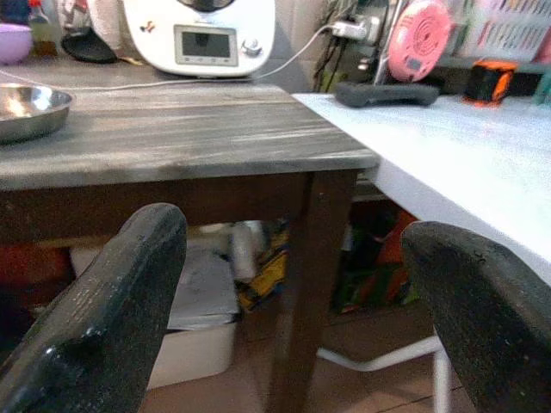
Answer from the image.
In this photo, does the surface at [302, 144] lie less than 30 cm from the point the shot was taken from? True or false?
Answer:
false
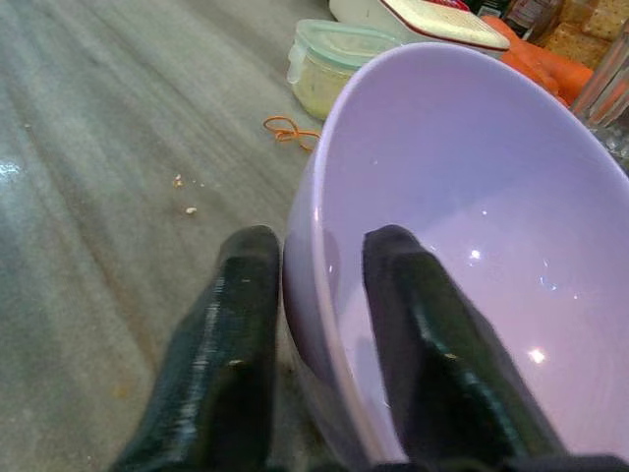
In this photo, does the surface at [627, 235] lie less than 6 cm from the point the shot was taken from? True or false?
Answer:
false
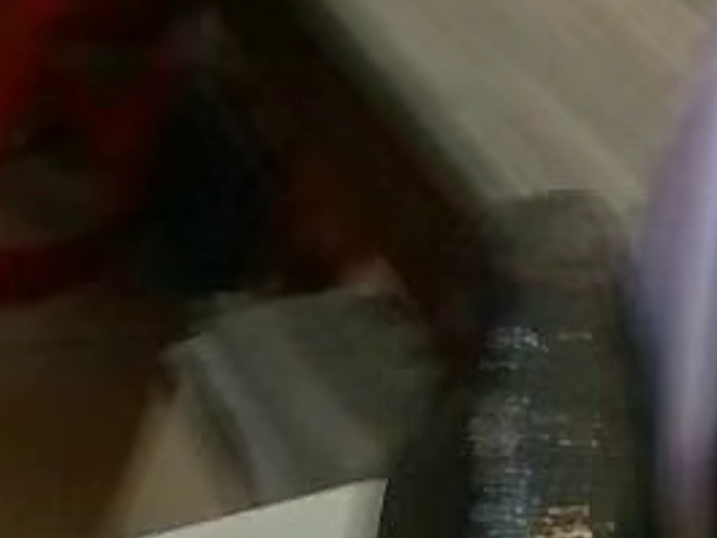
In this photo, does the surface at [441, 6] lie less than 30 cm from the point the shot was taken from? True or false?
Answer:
false
